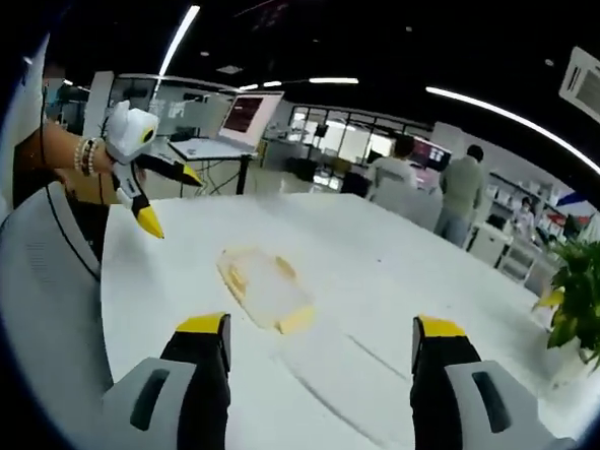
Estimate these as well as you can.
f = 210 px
**Could you tell me how far apart the point at 358,262 and the point at 151,250 really are? Roughly is fine. Spell it out.**
Eighteen inches

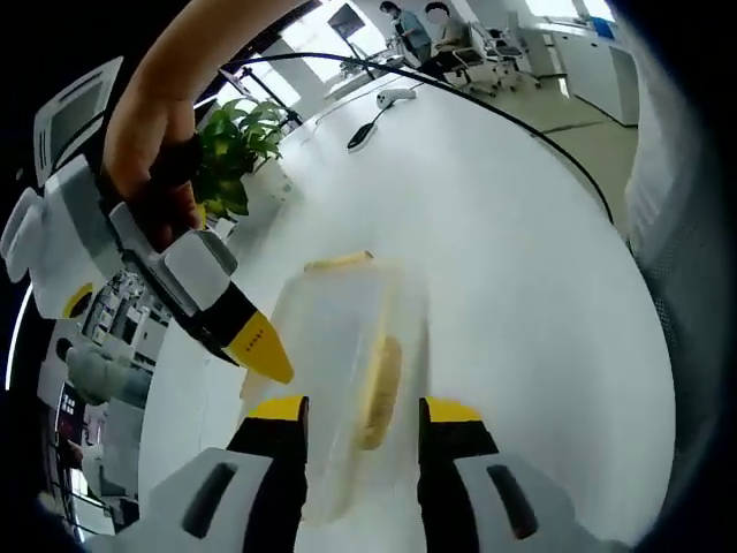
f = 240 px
**Could you tell me how far apart the point at 554,346 and the point at 255,197 really are? Roughly is fine. Spell it out.**
Twenty-three inches

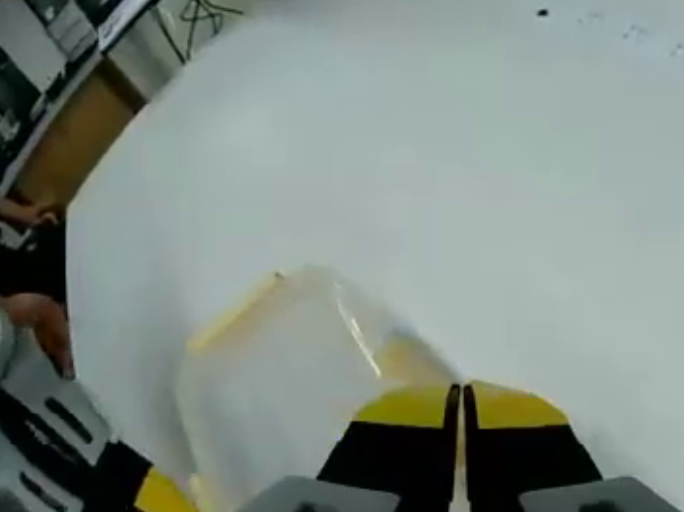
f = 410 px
**Could you tell me how far apart the point at 153,111 and the point at 567,114 really are? Roughly is fine. Spell it out.**
Twenty-three inches

